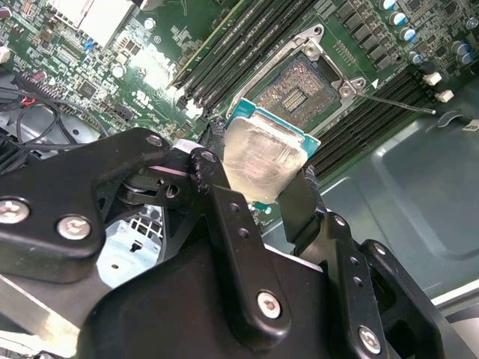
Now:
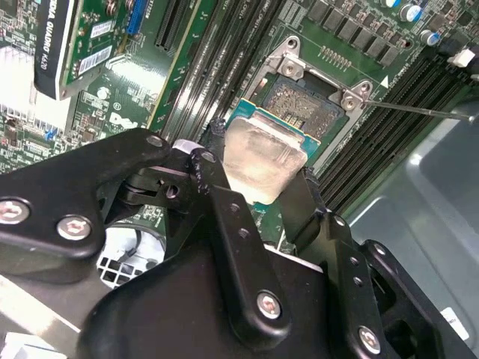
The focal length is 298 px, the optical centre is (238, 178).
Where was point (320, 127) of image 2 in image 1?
[318, 106]
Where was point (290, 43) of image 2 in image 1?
[316, 29]
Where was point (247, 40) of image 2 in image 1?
[284, 16]
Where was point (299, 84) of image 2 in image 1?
[313, 65]
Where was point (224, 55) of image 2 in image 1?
[263, 23]
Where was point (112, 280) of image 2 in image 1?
hidden
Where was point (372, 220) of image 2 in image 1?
[336, 194]
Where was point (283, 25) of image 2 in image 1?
[315, 14]
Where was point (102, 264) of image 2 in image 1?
hidden
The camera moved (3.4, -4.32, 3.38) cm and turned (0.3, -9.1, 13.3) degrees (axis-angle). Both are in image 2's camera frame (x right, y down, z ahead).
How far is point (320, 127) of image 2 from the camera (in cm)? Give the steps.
In image 1: (318, 106)
Lens distortion: small
Without the rotation = (318, 106) rotated by (-0.3, 9.1, -13.3) degrees = (351, 81)
Disparity in y = 81 - 127 = -46 px
Pixels from centre = 81 - 178 = -97 px
Depth = (focal length · move down - pixels from centre · move ahead) / disparity = (298 · (-4.32) - (-97) · 3.38) / (-46) = (-1287.36 - (-327.86)) / (-46) = -959.5 / (-46) = 20.9 cm
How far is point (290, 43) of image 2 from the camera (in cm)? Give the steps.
In image 1: (316, 29)
Lens distortion: small
Without the rotation = (316, 29) rotated by (-0.3, 9.1, -13.3) degrees = (330, 4)
Disparity in x = 330 - 290 = 40 px
Pixels from centre = 330 - 238 = 92 px
Depth = (focal length · move right - pixels from centre · move ahead) / disparity = (298 · 3.4 - 92 · 3.38) / 40 = (1013.2 - 310.96) / 40 = 702.24 / 40 = 17.6 cm
